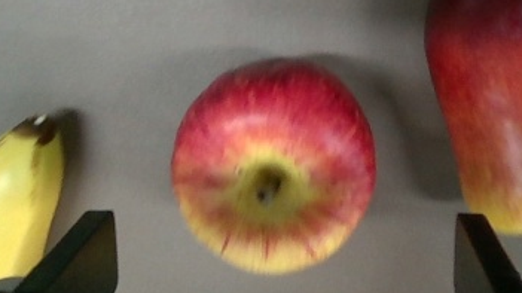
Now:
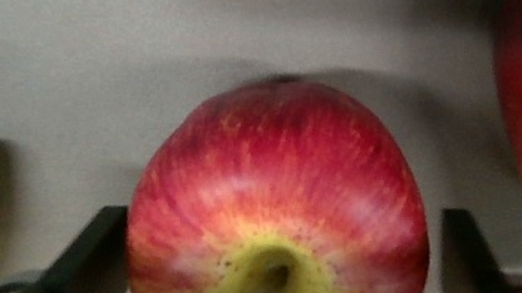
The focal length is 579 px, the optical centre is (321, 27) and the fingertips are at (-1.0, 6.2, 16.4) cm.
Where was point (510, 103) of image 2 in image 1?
[433, 70]
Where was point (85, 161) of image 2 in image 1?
[134, 124]
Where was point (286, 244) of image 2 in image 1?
[278, 156]
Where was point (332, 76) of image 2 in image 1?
[313, 58]
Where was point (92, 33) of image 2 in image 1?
[140, 30]
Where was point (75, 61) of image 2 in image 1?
[128, 50]
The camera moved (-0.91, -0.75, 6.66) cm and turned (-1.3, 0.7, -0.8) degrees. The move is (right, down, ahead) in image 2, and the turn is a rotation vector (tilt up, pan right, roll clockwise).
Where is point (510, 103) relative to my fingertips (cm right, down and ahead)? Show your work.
Same point in image 1: (433, 70)
Lens distortion: small
Without the rotation = (433, 70) rotated by (1.3, -0.7, 0.8) degrees = (425, 58)
Parallax in x = 425 - 510 = -85 px
Pixels from centre = 425 - 321 = 104 px
Depth = (focal length · move right - pixels from centre · move ahead) / parallax = (579 · (-0.91) - 104 · 6.66) / (-85) = (-526.89 - 692.64) / (-85) = -1219.53 / (-85) = 14.3 cm
Right of the camera = (x - centre x) · depth / focal length = (510 - 321) · 14.3 / 579 = 4.7 cm
Down from the camera = (y - centre y) · depth / focal length = (103 - 27) · 14.3 / 579 = 1.9 cm
Offset = (right, down, depth) - fingertips = (4.7, 1.9, 14.3) - (-1.0, 6.2, 16.4) = (5.7, -4.3, -2.1) cm
Between the fingers? no
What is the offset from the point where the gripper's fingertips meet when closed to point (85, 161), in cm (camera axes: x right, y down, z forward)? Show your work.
Same point in image 1: (134, 124)
Lens distortion: small
Without the rotation = (134, 124) rotated by (1.3, -0.7, 0.8) degrees = (126, 108)
Parallax in y = 108 - 161 = -53 px
Pixels from centre = 108 - 27 = 81 px
Depth = (focal length · move down - pixels from centre · move ahead) / parallax = (579 · (-0.75) - 81 · 6.66) / (-53) = (-434.25 - 539.46) / (-53) = -973.71 / (-53) = 18.4 cm
Right of the camera = (x - centre x) · depth / focal length = (85 - 321) · 18.4 / 579 = -7.5 cm
Down from the camera = (y - centre y) · depth / focal length = (161 - 27) · 18.4 / 579 = 4.3 cm
Offset = (right, down, depth) - fingertips = (-7.5, 4.3, 18.4) - (-1.0, 6.2, 16.4) = (-6.5, -1.9, 2.0) cm
Between the fingers? no
